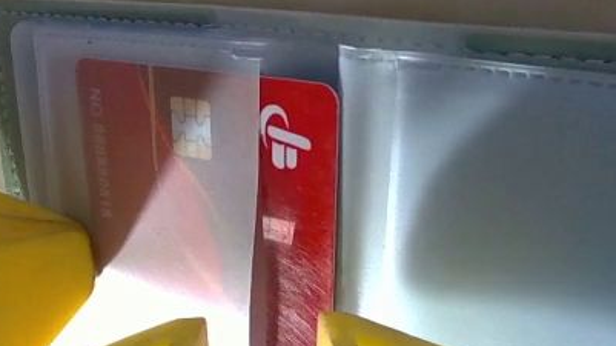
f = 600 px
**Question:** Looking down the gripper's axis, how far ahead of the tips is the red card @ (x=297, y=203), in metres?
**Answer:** About 0.013 m along the axis.

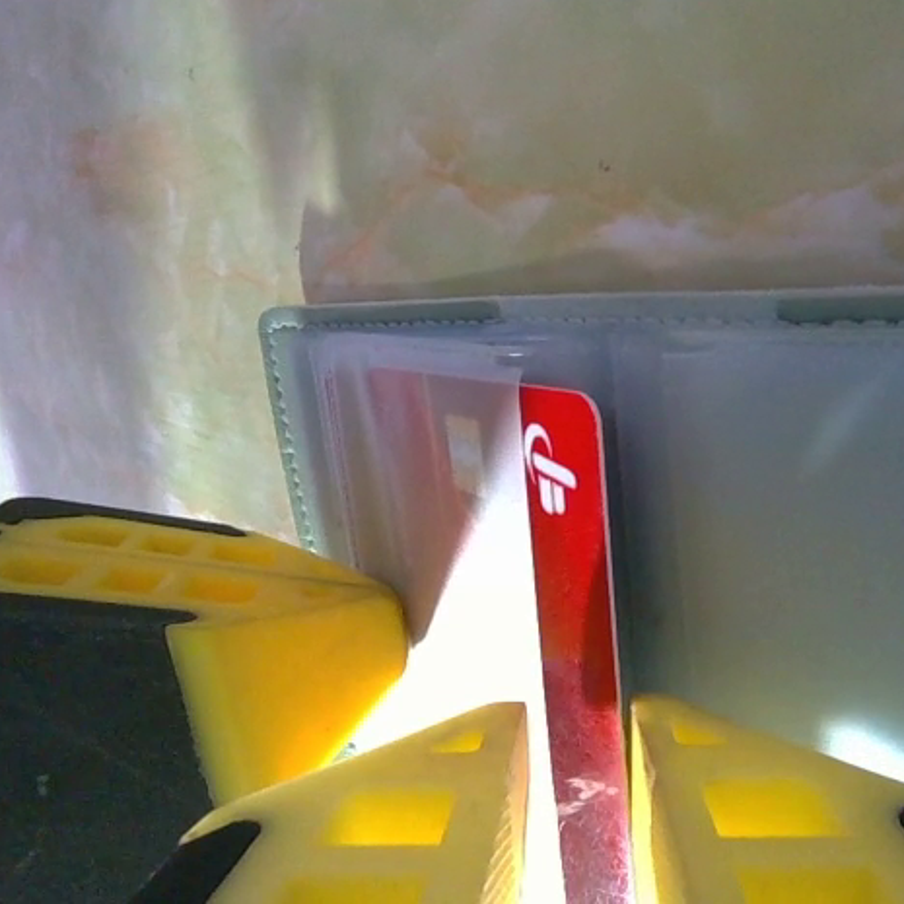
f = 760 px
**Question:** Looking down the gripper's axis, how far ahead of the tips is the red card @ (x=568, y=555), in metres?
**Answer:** About 0.017 m along the axis.

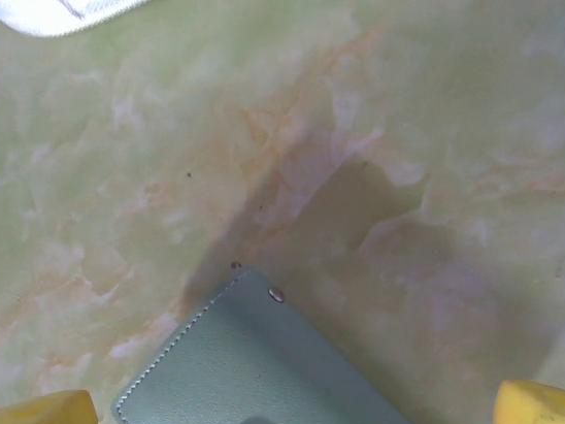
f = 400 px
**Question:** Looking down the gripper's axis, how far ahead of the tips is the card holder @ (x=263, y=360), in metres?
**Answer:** About 0.036 m along the axis.

